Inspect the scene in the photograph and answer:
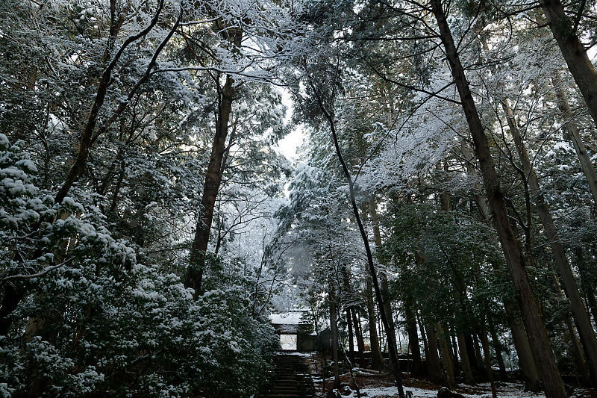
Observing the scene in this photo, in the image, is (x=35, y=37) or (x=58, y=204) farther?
(x=35, y=37)

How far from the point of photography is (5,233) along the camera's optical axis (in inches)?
113

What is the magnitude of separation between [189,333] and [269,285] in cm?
1070

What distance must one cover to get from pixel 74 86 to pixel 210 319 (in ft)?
16.2

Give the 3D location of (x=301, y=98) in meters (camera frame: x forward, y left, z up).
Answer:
(7.38, -0.06, 2.35)

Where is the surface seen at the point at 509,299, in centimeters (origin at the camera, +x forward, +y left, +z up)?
(688, -462, -219)

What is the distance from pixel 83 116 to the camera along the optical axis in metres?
6.79

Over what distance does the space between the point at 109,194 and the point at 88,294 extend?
179 inches

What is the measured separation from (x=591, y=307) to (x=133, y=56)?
1964 cm

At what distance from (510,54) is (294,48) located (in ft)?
21.2

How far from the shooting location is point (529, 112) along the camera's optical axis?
20.6 ft

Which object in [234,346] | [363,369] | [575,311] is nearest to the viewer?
[234,346]

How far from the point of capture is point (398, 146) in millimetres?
10227

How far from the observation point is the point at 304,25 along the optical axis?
623cm

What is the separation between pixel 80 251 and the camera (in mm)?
2848

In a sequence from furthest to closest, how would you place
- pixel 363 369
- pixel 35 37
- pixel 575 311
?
pixel 363 369
pixel 575 311
pixel 35 37

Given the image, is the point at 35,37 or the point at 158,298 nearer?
the point at 158,298

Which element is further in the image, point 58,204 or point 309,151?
point 309,151

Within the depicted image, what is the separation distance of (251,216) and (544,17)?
1253 centimetres

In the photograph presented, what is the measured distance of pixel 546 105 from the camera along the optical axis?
1033 centimetres

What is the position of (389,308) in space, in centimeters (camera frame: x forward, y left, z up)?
(1294, -377, -449)

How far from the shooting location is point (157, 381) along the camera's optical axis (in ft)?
13.3

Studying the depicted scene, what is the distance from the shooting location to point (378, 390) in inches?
422
